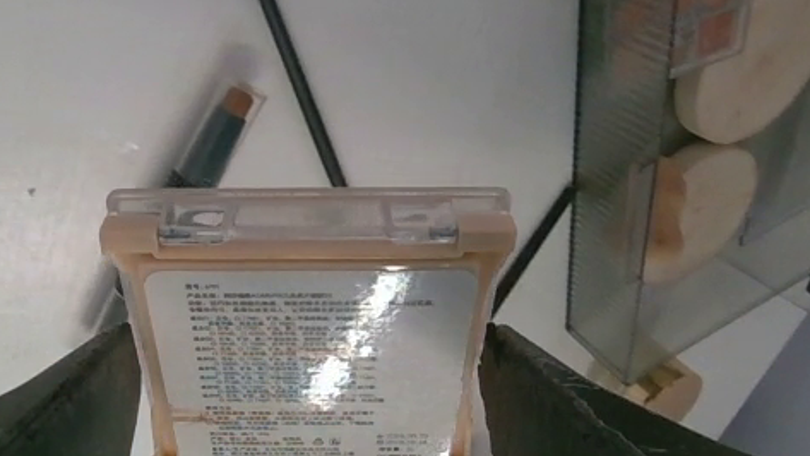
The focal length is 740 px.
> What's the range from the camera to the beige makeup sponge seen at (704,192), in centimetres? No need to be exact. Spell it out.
forty centimetres
